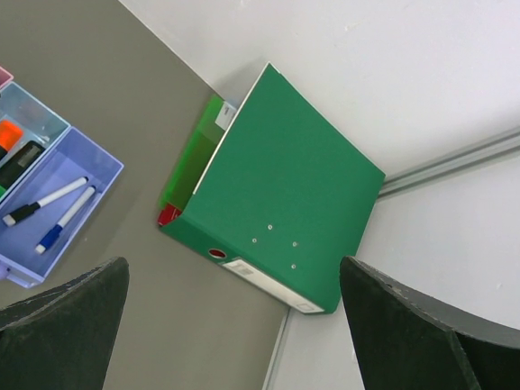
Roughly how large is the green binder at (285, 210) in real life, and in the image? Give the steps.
Real size ≈ 29.9 cm
Endpoints: (242, 276), (337, 131)
Size in the image = sqrt((337 - 242)^2 + (276 - 131)^2) = 173 px
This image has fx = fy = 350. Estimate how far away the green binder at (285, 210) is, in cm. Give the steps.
Distance from the camera = focal length * real size / size in the image = 350 * 29.9 / 173 = 60.5 cm
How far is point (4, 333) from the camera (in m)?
0.071
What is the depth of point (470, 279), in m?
0.469
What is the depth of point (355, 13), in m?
0.487
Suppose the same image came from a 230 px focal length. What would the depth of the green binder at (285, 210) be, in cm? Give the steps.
Distance from the camera = focal length * real size / size in the image = 230 * 29.9 / 173 = 39.8 cm
